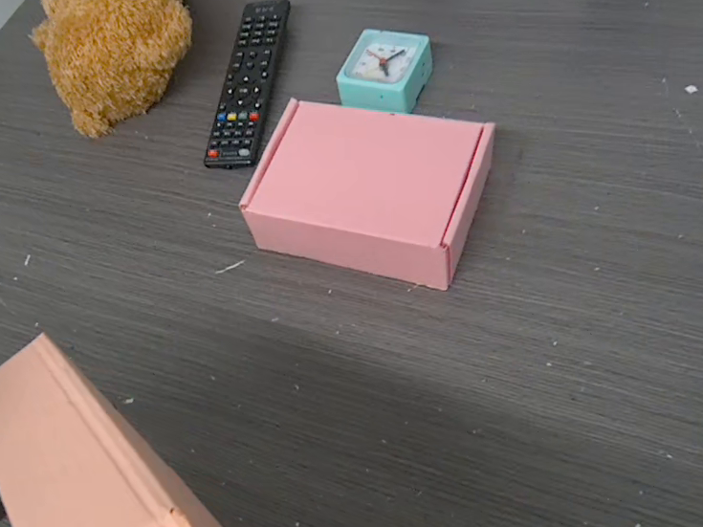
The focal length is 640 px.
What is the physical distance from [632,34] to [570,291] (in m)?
0.232

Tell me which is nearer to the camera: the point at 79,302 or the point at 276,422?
the point at 276,422

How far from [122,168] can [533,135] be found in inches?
13.58

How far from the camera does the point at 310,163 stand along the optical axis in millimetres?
463

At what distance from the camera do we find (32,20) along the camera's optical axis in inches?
29.07

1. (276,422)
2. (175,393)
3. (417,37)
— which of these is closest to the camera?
(276,422)

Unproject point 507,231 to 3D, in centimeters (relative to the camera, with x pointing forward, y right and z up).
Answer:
(44.9, 10.5, 1.8)

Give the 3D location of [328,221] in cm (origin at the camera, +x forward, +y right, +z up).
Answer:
(43.2, -1.7, 2.5)

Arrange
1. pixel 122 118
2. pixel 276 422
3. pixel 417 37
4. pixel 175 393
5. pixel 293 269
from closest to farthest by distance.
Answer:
pixel 276 422 → pixel 175 393 → pixel 293 269 → pixel 417 37 → pixel 122 118

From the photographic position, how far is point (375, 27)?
60.0cm

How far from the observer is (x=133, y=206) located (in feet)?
1.769

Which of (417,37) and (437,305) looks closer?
(437,305)

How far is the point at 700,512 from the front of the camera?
328 millimetres

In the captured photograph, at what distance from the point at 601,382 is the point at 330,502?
171 mm

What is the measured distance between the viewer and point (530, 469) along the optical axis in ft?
1.169

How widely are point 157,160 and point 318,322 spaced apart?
0.228 m

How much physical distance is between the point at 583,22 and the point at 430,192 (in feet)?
0.757

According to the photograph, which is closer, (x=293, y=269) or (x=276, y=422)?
(x=276, y=422)

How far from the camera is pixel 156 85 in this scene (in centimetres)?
57.2

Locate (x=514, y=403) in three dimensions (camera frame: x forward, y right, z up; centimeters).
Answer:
(37.9, 9.5, -7.9)

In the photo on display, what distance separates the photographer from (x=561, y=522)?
0.337 m

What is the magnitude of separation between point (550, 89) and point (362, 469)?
0.313m

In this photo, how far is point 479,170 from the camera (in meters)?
0.431
